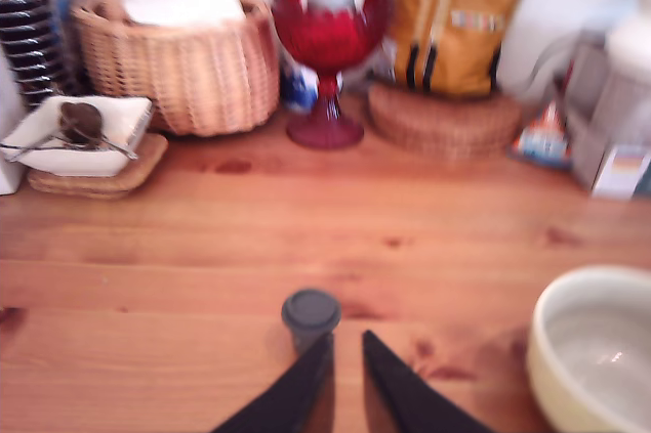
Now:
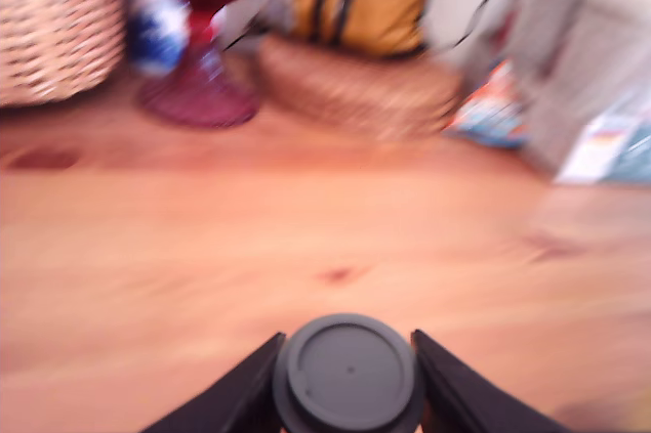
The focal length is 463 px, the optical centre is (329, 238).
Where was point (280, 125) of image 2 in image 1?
[377, 148]
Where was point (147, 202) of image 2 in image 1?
[287, 193]
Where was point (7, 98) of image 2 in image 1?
[216, 130]
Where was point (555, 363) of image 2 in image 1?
[527, 305]
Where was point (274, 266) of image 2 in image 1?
[356, 234]
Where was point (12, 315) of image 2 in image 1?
[220, 244]
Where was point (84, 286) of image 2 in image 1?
[253, 234]
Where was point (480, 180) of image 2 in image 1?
[521, 192]
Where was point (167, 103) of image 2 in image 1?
[303, 133]
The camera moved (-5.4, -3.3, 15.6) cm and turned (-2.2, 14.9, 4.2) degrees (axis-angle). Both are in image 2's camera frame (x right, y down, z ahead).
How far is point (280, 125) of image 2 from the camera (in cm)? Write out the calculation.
In image 1: (377, 148)
Lens distortion: small
Without the rotation = (377, 148) rotated by (2.2, -14.9, -4.2) degrees = (248, 130)
Shift in x = 248 - 280 = -32 px
Pixels from centre = 248 - 329 = -81 px
Depth = (focal length * move right - pixels from centre * move ahead) / shift = (463 * (-5.4) - (-81) * 15.6) / (-32) = (-2500.2 - (-1263.6)) / (-32) = -1236.6 / (-32) = 38.6 cm
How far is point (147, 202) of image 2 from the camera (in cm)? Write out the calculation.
In image 1: (287, 193)
Lens distortion: small
Without the rotation = (287, 193) rotated by (2.2, -14.9, -4.2) degrees = (155, 180)
Shift in y = 180 - 202 = -22 px
Pixels from centre = 180 - 238 = -58 px
Depth = (focal length * move down - pixels from centre * move ahead) / shift = (463 * (-3.3) - (-58) * 15.6) / (-22) = (-1527.9 - (-904.8)) / (-22) = -623.1 / (-22) = 28.3 cm
